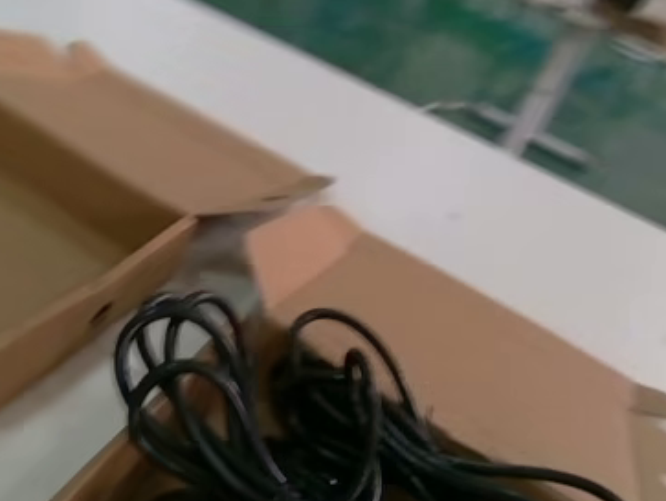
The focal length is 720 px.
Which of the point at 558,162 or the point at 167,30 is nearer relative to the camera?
the point at 167,30

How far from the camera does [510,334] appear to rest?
480mm

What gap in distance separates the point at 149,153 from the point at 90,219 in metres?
0.08

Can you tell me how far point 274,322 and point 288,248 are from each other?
3.23 inches

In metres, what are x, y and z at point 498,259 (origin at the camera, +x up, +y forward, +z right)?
(-0.008, 0.657, 0.145)

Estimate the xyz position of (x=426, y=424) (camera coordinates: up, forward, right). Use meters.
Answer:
(-0.088, 0.369, 0.046)

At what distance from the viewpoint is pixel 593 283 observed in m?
0.66

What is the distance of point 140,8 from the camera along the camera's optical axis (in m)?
0.89

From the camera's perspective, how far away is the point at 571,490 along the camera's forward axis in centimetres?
34.6

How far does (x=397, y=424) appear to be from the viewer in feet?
1.15

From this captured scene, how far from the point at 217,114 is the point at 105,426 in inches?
16.22

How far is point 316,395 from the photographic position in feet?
1.17

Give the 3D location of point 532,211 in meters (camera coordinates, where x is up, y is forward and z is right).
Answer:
(0.039, 0.746, 0.199)

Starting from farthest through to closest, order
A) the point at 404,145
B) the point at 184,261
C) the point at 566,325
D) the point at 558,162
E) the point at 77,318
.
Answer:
the point at 558,162
the point at 404,145
the point at 566,325
the point at 184,261
the point at 77,318

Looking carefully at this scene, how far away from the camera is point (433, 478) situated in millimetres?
334

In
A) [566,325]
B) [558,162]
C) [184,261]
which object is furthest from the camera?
[558,162]

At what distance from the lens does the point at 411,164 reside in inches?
30.06

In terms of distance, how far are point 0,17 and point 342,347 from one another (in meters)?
0.58

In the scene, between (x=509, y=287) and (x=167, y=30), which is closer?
(x=509, y=287)

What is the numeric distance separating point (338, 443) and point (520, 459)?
3.72 inches

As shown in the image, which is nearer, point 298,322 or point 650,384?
point 298,322

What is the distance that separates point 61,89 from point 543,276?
45.4 cm

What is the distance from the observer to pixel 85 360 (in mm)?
401
